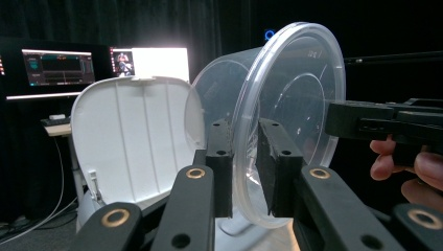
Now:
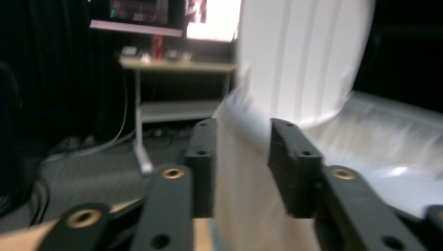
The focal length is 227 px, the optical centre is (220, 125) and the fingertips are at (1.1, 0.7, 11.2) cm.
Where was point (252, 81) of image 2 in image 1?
[100, 181]
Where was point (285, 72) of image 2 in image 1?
[135, 166]
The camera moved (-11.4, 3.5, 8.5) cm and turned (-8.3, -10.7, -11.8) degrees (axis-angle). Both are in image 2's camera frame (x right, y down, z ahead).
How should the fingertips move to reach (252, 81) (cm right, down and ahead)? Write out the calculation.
Match in image 1: (100, 181)
Lens distortion: small
Corrected for the turn = (100, 181) rotated by (8.3, 10.7, 11.8) degrees = (147, 125)
Shift in x = 147 - 252 = -105 px
Pixels from centre = 147 - 220 = -73 px
Depth = (focal length * move right - pixels from centre * move ahead) / shift = (227 * (-11.4) - (-73) * 8.5) / (-105) = (-2587.8 - (-620.5)) / (-105) = -1967.3 / (-105) = 18.7 cm
Right of the camera = (x - centre x) * depth / focal length = (252 - 220) * 18.7 / 227 = 2.6 cm
Down from the camera = (y - centre y) * depth / focal length = (81 - 125) * 18.7 / 227 = -3.6 cm
Offset = (right, down, depth) - fingertips = (2.6, -3.6, 18.7) - (1.1, 0.7, 11.2) = (1.5, -4.3, 7.5) cm
Is that point where the fingertips would close? no
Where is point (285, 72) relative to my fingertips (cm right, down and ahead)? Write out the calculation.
Match in image 1: (135, 166)
Lens distortion: small
Corrected for the turn = (135, 166) rotated by (8.3, 10.7, 11.8) degrees = (178, 119)
Shift in x = 178 - 285 = -107 px
Pixels from centre = 178 - 220 = -42 px
Depth = (focal length * move right - pixels from centre * move ahead) / shift = (227 * (-11.4) - (-42) * 8.5) / (-107) = (-2587.8 - (-357)) / (-107) = -2230.8 / (-107) = 20.8 cm
Right of the camera = (x - centre x) * depth / focal length = (285 - 220) * 20.8 / 227 = 6.0 cm
Down from the camera = (y - centre y) * depth / focal length = (72 - 125) * 20.8 / 227 = -4.9 cm
Offset = (right, down, depth) - fingertips = (6.0, -4.9, 20.8) - (1.1, 0.7, 11.2) = (4.9, -5.6, 9.6) cm
Is that point where the fingertips would close? no
